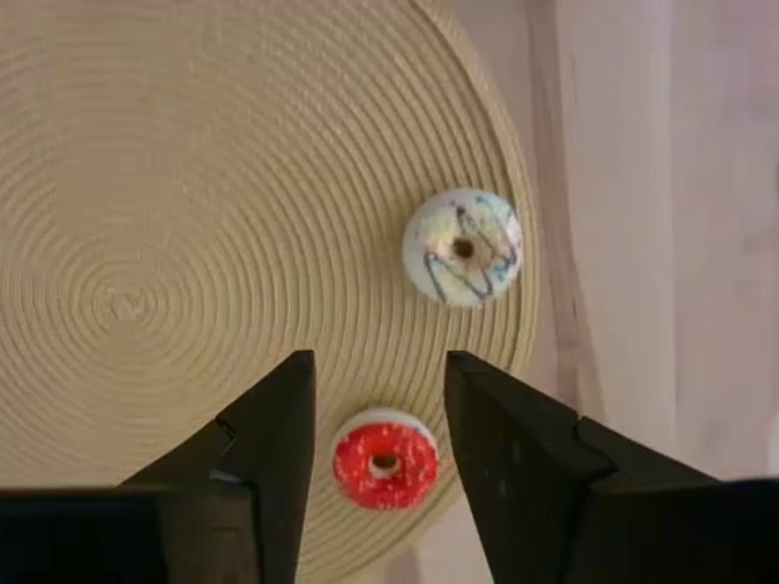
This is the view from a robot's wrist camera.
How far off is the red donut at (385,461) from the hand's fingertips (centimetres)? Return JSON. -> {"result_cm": 14.9}
